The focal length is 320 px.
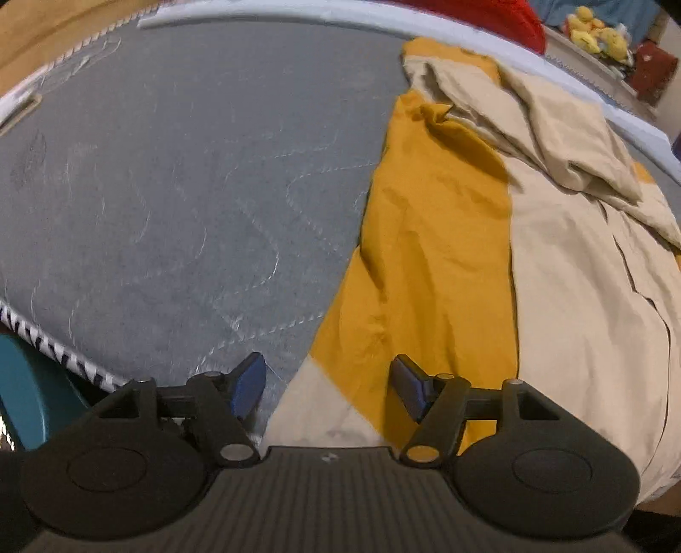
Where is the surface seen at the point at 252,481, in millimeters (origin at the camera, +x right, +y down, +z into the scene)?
(-17, 38, 52)

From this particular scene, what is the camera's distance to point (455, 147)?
27.3 cm

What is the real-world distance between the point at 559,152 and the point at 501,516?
398 millimetres

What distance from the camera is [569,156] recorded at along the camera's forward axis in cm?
28.2

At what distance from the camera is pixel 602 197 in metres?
0.29

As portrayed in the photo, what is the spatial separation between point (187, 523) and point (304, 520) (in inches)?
0.81

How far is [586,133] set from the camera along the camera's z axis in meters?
0.30

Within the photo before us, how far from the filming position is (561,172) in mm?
287

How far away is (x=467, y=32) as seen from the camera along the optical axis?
0.51m

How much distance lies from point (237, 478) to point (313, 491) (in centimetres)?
1.5

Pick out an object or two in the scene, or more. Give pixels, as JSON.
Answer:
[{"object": "mustard band", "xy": [425, 255]}, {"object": "grey quilted mattress", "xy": [170, 191]}, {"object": "red cushion", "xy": [489, 16]}]

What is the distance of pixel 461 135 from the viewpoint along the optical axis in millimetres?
266

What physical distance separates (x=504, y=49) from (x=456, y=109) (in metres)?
0.49

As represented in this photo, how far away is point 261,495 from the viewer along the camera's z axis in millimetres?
48

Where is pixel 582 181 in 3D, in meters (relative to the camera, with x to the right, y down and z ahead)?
(0.300, -0.128, 0.284)
